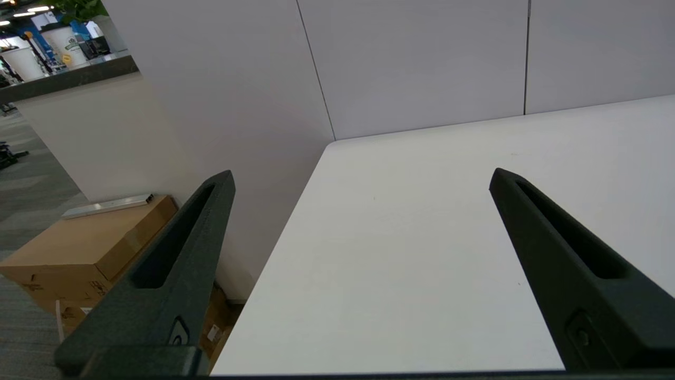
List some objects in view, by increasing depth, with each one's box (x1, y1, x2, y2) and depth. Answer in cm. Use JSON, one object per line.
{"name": "brown cardboard box", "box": [0, 196, 177, 308], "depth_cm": 89.6}
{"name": "white bucket", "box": [0, 48, 44, 81], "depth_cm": 104.4}
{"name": "brown cardboard box", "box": [34, 299, 100, 327], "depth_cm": 105.8}
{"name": "silver metal bar", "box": [62, 194, 154, 219], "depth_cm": 109.2}
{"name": "white bucket", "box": [41, 26, 89, 70], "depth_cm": 110.5}
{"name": "brown cardboard box", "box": [199, 287, 229, 359], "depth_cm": 136.0}

